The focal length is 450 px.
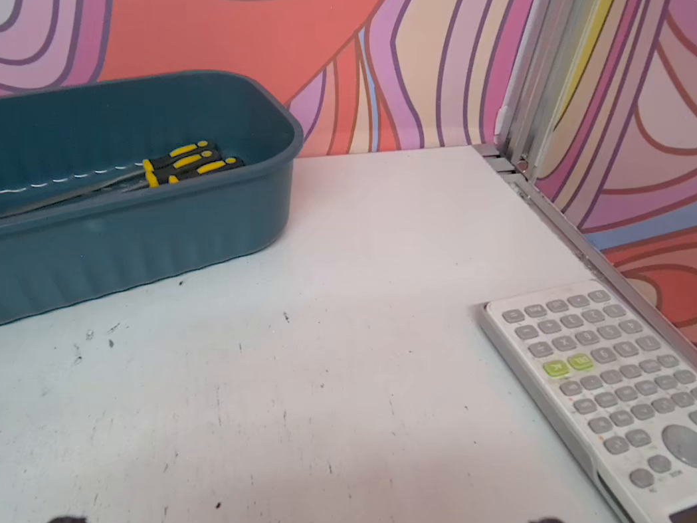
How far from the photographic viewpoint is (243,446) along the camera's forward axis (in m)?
0.20

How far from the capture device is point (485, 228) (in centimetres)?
34.6

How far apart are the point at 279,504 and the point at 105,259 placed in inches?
6.15

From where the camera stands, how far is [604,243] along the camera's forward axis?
0.39 metres

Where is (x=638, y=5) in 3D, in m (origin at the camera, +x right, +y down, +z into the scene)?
(0.212, -0.174, 0.358)

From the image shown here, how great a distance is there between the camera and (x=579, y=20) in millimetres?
406

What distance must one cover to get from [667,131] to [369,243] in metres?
0.23

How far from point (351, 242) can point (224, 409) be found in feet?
0.49

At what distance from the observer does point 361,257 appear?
0.31 m

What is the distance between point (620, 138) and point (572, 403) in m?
0.25

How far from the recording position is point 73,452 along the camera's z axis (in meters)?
0.18

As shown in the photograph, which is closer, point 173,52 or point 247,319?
point 247,319

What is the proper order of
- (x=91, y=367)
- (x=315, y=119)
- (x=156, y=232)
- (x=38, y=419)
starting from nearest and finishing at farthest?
(x=38, y=419), (x=91, y=367), (x=156, y=232), (x=315, y=119)

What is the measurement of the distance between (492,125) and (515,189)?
0.287 feet

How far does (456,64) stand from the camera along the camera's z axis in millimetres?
440

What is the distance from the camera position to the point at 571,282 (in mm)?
306

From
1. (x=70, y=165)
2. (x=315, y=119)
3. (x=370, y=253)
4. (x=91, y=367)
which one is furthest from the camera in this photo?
(x=315, y=119)

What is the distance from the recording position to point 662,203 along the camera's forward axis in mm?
346

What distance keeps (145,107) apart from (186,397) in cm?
24.9

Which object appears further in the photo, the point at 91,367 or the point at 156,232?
the point at 156,232

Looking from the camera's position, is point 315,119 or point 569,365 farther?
point 315,119

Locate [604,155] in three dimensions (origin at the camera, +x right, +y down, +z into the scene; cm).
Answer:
(20.8, -8.0, 38.9)

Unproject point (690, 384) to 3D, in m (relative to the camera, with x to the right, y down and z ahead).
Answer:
(0.169, 0.058, 0.231)
